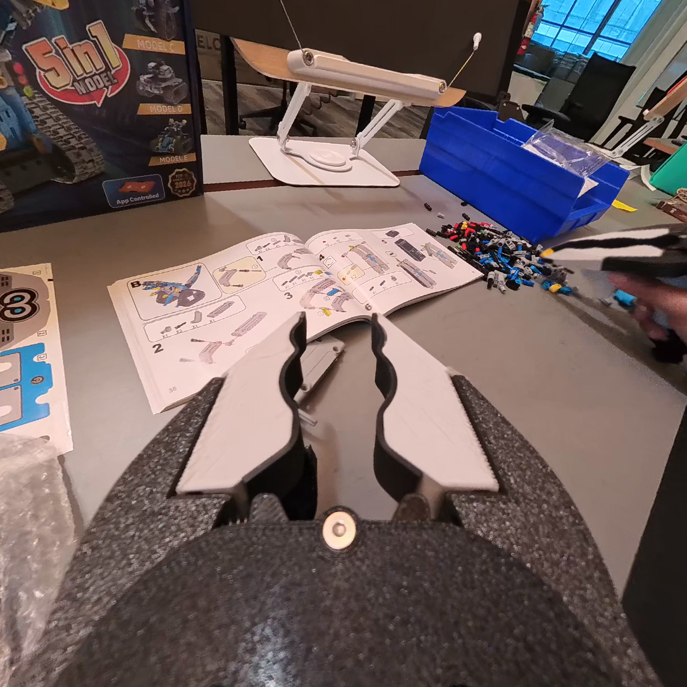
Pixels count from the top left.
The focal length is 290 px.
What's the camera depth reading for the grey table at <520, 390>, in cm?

That's 25.3 cm.

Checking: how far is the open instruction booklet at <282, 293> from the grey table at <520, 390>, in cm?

Just about 22.3 cm.

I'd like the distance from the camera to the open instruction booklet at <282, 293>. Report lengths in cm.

I'd say 24.0 cm.

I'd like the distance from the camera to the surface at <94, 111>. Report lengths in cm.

Depth: 22.8 cm.

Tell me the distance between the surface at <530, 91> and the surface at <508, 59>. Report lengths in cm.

It comes to 406.9 cm.

